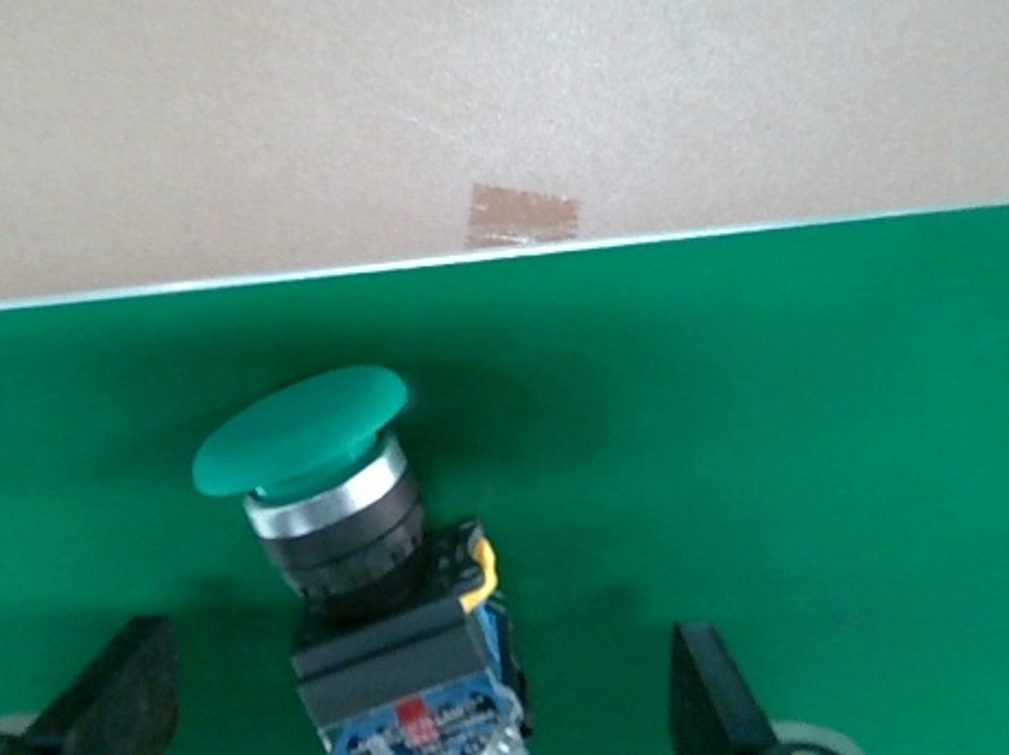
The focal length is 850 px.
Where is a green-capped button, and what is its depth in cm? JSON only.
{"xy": [302, 437], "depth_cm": 15.5}
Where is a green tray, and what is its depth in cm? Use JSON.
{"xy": [876, 448], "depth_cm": 16.5}
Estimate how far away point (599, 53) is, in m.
0.22
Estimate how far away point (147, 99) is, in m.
0.22
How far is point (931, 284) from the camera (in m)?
0.16
